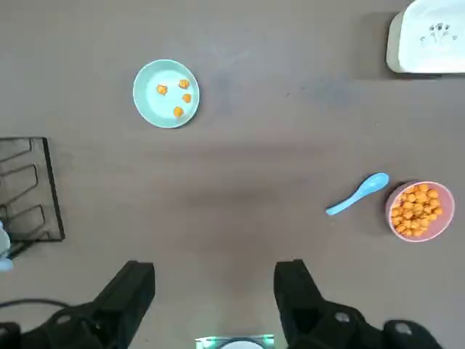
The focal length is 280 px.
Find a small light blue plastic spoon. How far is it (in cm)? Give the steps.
Pixel: (357, 194)
Edges: (325, 210), (388, 175)
Size in the image = √((388 - 325)² + (210 - 175)²) = 72 px
Physical size ≈ 15.2 cm
Depth = focal length × physical size / size in the image = 280 × 15.2 / 72 = 59.1 cm
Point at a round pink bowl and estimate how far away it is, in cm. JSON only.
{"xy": [419, 211], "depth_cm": 60.2}
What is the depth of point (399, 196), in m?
0.60
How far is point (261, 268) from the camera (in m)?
0.67
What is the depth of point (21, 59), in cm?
52.2
